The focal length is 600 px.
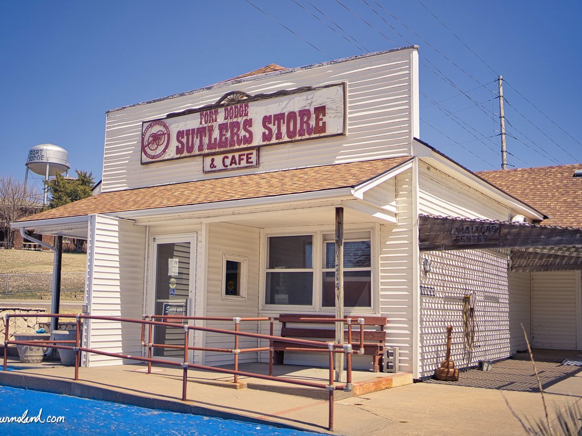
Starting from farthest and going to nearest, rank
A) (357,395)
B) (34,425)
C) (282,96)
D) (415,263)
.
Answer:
(282,96), (415,263), (357,395), (34,425)

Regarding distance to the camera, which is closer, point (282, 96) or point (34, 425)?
point (34, 425)

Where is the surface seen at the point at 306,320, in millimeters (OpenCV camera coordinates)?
(273, 1826, 10727)

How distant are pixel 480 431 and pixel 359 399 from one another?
209 cm

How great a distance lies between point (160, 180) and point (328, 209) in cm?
588

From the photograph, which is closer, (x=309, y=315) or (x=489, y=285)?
(x=309, y=315)

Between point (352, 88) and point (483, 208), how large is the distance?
15.8 ft

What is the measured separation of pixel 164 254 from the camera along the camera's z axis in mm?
12477

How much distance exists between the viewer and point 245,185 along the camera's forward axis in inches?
451

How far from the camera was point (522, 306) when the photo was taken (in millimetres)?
17383

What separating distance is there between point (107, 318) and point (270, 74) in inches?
252

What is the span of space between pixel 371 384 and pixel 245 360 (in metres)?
3.80

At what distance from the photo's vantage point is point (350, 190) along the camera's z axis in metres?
8.72

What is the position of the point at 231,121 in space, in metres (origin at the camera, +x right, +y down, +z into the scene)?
(-1.31, -2.14, 13.25)

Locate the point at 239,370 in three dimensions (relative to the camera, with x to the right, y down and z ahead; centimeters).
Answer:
(-91, 271, 1065)

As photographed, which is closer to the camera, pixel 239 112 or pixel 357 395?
pixel 357 395

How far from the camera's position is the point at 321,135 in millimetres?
11985

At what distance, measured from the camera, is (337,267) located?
913 cm

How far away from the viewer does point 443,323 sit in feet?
37.7

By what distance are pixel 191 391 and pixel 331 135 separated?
18.8 feet

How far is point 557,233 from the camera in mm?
9507

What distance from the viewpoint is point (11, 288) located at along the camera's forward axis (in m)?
31.2

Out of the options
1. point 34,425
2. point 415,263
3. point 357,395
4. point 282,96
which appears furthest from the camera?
point 282,96
